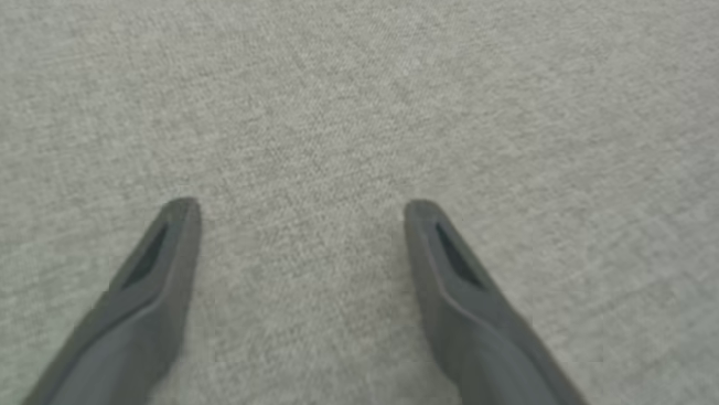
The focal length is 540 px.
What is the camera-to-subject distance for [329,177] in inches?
4.54

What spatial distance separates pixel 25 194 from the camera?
0.332 feet

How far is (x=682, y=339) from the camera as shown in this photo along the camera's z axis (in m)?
0.108

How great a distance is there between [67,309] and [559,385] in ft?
0.253

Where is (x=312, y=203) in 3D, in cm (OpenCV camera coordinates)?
(-1.0, 0.0, 11.1)

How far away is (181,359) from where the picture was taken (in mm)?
88

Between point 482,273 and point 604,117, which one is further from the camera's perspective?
point 604,117

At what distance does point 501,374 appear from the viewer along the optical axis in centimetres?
7.2

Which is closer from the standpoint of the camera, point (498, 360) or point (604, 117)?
point (498, 360)

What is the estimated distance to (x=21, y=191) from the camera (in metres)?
0.101

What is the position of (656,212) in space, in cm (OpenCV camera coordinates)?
(6.6, 0.2, 12.5)

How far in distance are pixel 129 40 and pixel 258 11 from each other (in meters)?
0.036

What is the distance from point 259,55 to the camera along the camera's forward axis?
0.137 m

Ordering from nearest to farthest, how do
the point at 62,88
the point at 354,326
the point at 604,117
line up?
the point at 354,326, the point at 62,88, the point at 604,117

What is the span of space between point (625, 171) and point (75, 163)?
0.123m

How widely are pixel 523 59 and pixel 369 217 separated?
7.3 centimetres

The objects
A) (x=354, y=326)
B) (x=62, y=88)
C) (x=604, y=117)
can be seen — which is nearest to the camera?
(x=354, y=326)

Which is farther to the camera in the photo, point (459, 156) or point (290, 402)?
point (459, 156)

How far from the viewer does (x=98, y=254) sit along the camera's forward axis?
96 millimetres

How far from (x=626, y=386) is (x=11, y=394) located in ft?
0.337

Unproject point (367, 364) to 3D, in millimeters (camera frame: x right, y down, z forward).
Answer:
(1, 27, 93)

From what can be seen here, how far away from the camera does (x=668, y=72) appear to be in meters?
0.160

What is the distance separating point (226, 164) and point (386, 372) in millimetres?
53
